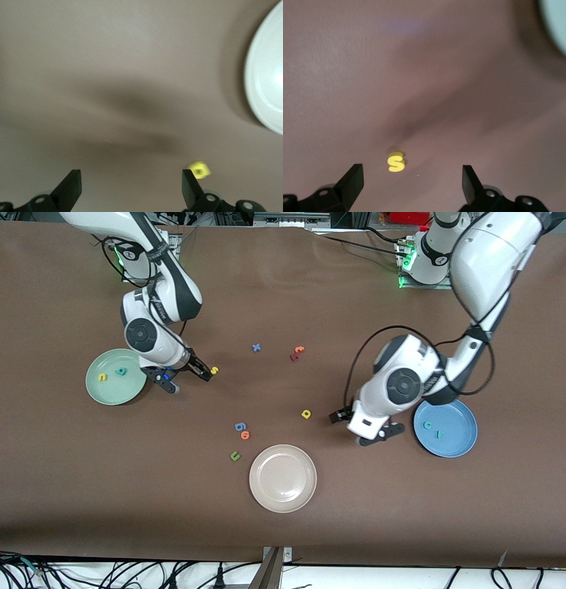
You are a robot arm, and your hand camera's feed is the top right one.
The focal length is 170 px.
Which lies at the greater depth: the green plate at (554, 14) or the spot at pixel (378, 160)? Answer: The spot at pixel (378, 160) is further away.
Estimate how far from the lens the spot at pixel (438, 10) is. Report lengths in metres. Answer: 0.166 m from the camera.
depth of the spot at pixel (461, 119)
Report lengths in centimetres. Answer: 20.6 cm or so.
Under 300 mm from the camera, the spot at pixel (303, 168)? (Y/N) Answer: Y.
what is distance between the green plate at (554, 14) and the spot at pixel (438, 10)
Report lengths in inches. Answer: 4.4 in or so.
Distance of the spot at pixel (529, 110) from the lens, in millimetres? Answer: 209 mm or so.
